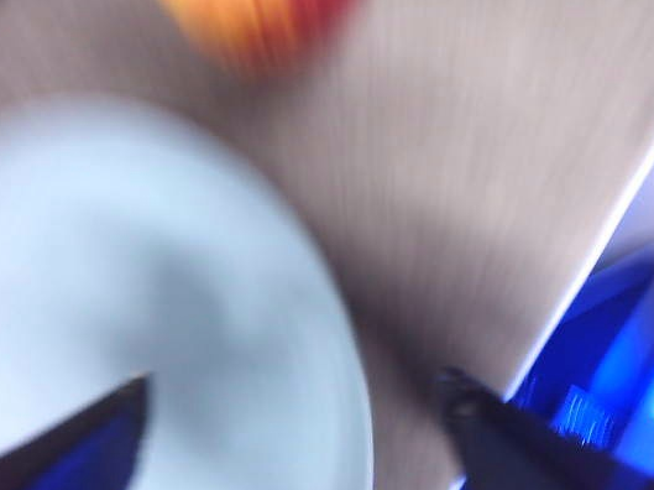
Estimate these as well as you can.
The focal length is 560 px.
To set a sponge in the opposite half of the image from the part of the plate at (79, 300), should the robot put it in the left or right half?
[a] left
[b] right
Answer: b
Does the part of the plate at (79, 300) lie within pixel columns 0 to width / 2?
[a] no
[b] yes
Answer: b
